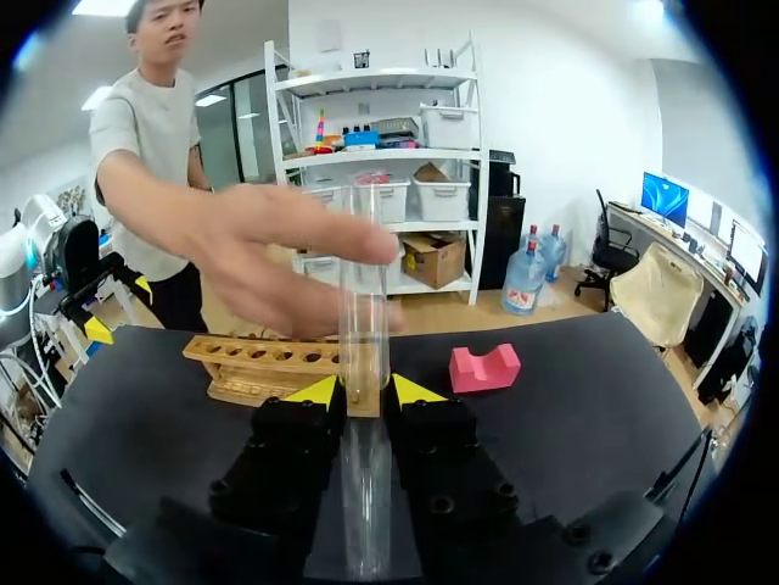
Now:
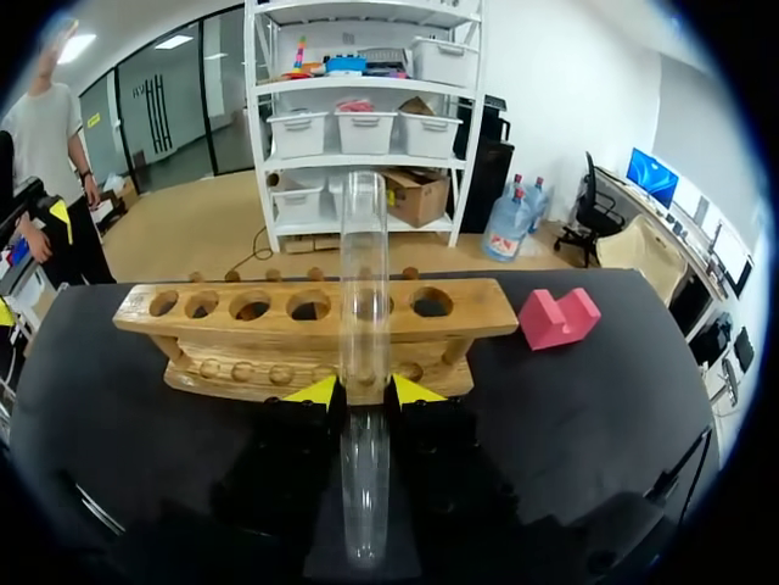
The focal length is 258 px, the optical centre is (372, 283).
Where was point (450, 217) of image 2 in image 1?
[470, 276]
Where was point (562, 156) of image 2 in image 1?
[577, 198]
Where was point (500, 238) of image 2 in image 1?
[517, 292]
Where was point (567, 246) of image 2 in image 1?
[588, 290]
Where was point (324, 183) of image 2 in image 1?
hidden
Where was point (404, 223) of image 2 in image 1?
[424, 285]
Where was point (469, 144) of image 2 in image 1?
[479, 204]
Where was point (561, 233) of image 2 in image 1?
[583, 277]
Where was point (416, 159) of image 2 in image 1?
[431, 224]
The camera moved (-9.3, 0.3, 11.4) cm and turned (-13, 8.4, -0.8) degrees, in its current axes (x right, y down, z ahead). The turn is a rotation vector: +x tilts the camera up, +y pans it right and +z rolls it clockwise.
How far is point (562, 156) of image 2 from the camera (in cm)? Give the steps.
Same point in image 1: (577, 198)
Lens distortion: too large to triangulate
Depth ≈ 162.4 cm
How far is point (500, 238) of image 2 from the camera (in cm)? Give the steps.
Same point in image 1: (517, 292)
Lens distortion: too large to triangulate
Depth ≈ 145.0 cm
